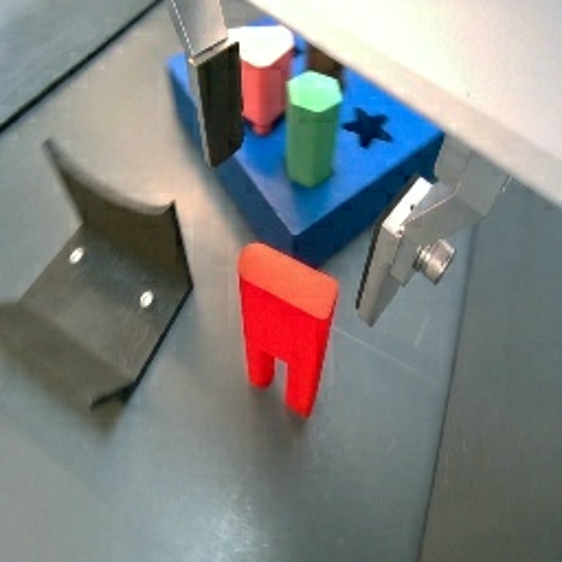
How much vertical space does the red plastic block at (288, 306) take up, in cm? It's 10.1 centimeters tall.
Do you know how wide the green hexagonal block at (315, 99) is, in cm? It measures about 3.6 centimeters.
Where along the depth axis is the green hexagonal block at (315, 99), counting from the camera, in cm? The green hexagonal block at (315, 99) sits about 24.2 centimeters away.
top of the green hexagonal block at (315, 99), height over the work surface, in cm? It reaches 10.1 centimeters.
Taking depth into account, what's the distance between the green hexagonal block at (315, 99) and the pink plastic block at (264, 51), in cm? It comes to 6.1 centimeters.
